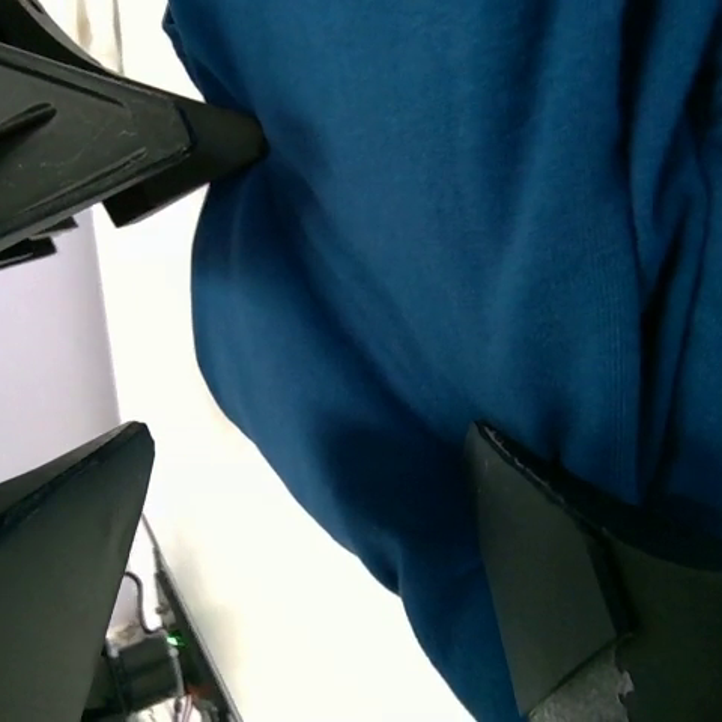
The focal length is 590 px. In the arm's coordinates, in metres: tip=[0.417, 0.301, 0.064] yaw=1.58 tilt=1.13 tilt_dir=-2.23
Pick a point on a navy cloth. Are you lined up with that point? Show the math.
Navy cloth: pixel (522, 217)
Spot straight below the gripper: (382, 419)
Gap right in the picture ≈ 0.045 m
Gap up in the picture ≈ 0.056 m
Picture right, in the arm's axes = (cos(yaw), sin(yaw)) = (cos(1.58), sin(1.58)) = (-0.009, 1.000)
Picture up, in the arm's axes = (-sin(yaw), cos(yaw)) = (-1.000, -0.009)
Move = gap right × picture right + gap up × picture up = 0.045 × (-0.009, 1.000) + 0.056 × (-1.000, -0.009) = (-0.056, 0.044) m
Goal = tip + move = (0.417, 0.301) + (-0.056, 0.044) = (0.361, 0.345) m
Distance to move = √((-0.056)² + 0.044²) = 0.071 m
Lined up (within 0.02 m)? 0.071 ≥ 0.02, so no
